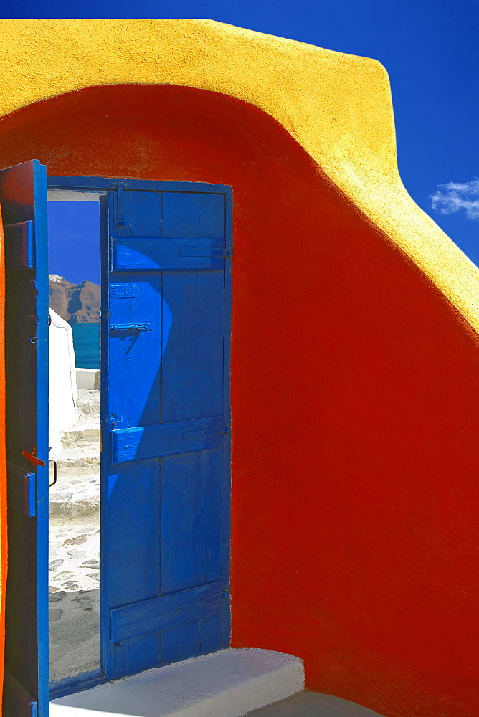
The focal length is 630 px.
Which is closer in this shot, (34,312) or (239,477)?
(34,312)

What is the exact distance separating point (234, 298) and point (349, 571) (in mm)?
1473

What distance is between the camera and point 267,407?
10.8ft

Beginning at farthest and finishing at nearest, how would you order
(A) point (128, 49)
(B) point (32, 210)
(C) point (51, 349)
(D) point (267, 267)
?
1. (C) point (51, 349)
2. (D) point (267, 267)
3. (A) point (128, 49)
4. (B) point (32, 210)

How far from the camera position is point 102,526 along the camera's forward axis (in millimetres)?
3059

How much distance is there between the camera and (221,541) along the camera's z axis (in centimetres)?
336

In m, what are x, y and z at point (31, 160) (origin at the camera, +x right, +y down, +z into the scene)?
(-0.74, -0.70, 2.24)

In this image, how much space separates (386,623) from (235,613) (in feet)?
2.84

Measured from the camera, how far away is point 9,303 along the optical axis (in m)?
2.46

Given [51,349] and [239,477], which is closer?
[239,477]

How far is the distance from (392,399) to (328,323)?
0.48 metres

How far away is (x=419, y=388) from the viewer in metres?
2.71

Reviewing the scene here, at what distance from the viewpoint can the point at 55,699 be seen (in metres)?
2.93

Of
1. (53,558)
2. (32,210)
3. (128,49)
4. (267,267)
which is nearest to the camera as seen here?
(32,210)

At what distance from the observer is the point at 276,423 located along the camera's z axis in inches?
128

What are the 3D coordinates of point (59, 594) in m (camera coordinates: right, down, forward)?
(-1.27, 1.66, 4.44)

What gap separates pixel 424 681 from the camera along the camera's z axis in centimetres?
278

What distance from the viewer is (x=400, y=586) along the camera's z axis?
2836 mm

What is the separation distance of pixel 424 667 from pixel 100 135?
2.83 m

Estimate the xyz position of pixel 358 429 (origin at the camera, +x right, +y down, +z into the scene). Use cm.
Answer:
(56, 33, 294)

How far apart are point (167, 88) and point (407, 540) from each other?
2.25m

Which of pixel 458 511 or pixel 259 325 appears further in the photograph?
pixel 259 325

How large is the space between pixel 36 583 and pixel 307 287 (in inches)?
69.6
